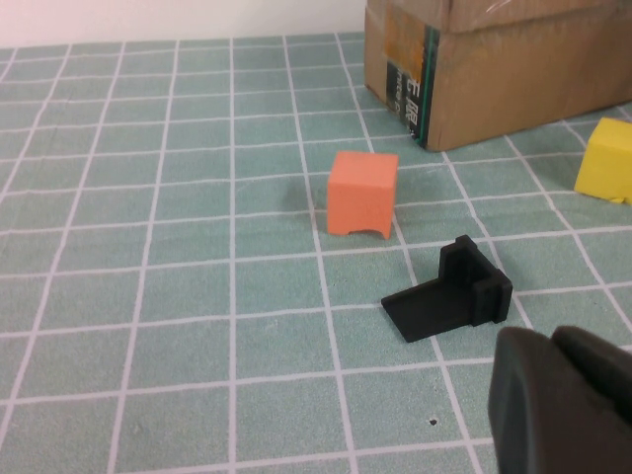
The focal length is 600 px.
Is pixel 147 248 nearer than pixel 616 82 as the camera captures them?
Yes

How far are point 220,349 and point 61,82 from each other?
0.333m

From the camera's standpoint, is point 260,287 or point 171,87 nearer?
point 260,287

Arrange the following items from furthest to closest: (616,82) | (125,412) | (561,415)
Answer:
(616,82) → (125,412) → (561,415)

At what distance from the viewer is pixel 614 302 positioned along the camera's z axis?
305 mm

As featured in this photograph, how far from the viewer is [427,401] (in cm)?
26.3

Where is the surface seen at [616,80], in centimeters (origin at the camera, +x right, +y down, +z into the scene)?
(21.8, -12.2, 43.3)

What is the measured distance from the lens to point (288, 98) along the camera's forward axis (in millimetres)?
476

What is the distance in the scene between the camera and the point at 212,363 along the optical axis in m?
0.281

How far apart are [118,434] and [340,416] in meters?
0.094

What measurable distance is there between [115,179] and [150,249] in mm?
81

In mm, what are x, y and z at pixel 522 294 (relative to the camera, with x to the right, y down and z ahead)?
(108, 23, 310)

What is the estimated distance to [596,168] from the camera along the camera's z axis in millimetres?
358

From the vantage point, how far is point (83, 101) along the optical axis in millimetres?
481

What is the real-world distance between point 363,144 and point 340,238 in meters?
0.104

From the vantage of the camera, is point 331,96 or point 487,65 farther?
point 331,96

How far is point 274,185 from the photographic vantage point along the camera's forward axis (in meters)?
0.389

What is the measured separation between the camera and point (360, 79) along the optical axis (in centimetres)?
49.7

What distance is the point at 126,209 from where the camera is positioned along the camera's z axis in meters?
0.373

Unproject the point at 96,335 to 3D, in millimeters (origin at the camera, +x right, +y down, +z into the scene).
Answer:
(-107, 42, 297)

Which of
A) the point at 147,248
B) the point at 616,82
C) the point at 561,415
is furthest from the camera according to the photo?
the point at 616,82

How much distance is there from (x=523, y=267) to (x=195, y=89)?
0.995 ft

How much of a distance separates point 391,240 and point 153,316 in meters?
0.137
